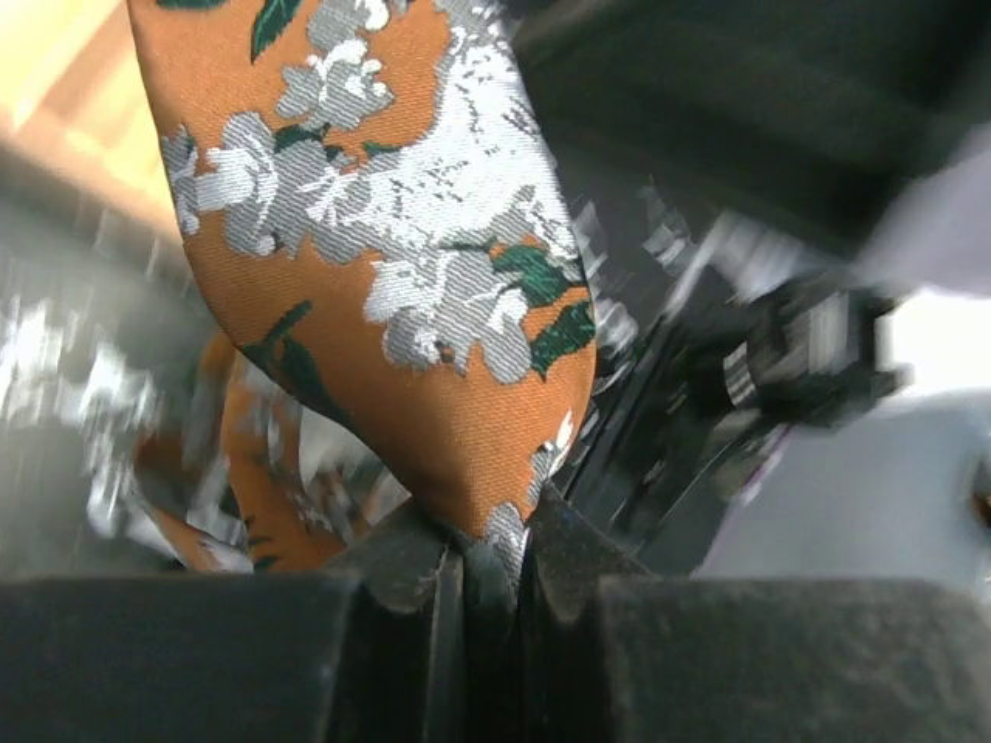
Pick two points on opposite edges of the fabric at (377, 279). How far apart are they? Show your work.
Physical size ~ 5.1 cm
Endpoints: (218, 319), (571, 231)
Size in pixels = sqrt((571 - 218)**2 + (319 - 231)**2) = 364 px
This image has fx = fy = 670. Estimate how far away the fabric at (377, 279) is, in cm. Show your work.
Depth = focal length * physical size / size in pixels = 670 * 5.1 / 364 = 9.4 cm
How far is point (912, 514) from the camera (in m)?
0.664
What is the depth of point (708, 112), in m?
0.118
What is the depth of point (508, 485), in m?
0.087
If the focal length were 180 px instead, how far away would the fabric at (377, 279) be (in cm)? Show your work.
Depth = focal length * physical size / size in pixels = 180 * 5.1 / 364 = 2.5 cm
